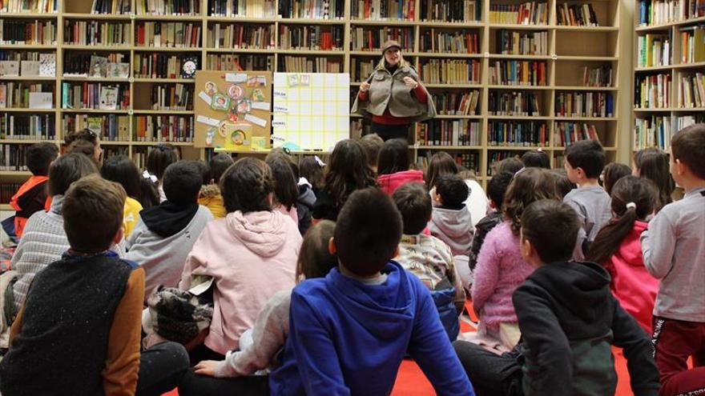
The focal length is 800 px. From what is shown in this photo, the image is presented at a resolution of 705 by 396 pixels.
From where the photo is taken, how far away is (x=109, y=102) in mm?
8375

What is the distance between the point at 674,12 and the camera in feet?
26.1

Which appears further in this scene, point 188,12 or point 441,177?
point 188,12

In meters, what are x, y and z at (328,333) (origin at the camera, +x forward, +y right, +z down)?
(1.84, -0.05, 0.31)

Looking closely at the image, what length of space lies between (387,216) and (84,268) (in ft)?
2.75

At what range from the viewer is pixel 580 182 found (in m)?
4.22

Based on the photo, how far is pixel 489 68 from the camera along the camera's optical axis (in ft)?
28.4

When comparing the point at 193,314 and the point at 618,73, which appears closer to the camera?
the point at 193,314

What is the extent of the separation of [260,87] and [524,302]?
20.5 feet

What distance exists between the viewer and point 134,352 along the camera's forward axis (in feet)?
7.05

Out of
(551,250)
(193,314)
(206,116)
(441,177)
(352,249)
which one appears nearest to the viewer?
(352,249)

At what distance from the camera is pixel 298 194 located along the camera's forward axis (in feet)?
14.3

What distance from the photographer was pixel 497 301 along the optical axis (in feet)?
9.41

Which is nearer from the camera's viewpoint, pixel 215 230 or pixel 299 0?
pixel 215 230

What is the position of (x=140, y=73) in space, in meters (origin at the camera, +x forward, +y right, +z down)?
(8.37, -2.22, -1.31)

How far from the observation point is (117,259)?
2.15m

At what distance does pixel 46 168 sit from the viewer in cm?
473

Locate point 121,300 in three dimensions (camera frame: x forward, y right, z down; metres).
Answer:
(2.10, -0.61, 0.27)

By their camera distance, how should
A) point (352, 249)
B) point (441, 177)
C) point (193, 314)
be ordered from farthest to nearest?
point (441, 177)
point (193, 314)
point (352, 249)

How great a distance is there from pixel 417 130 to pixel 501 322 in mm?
5877

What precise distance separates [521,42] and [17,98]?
5.40 m

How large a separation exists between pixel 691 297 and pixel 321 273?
58.2 inches

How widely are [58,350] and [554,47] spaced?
24.6 ft
